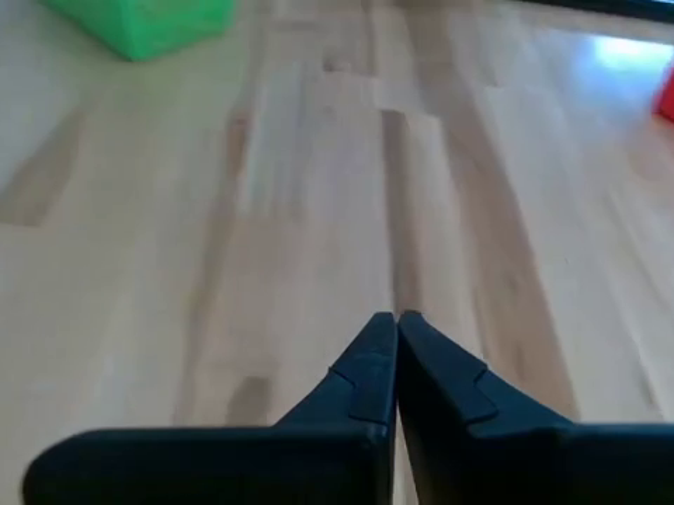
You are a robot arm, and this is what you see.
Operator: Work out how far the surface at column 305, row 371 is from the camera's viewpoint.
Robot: 20.7 centimetres.
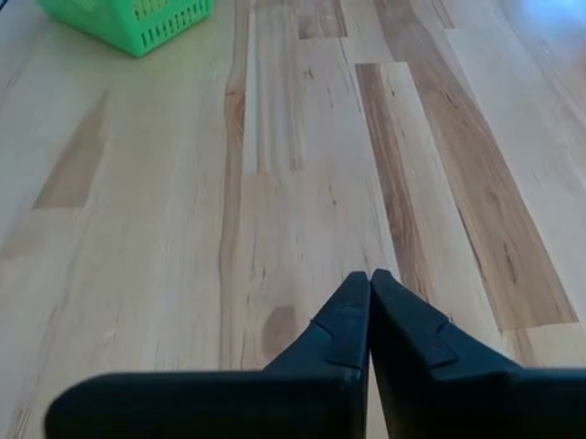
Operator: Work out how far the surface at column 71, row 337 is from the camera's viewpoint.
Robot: 20.5 centimetres.
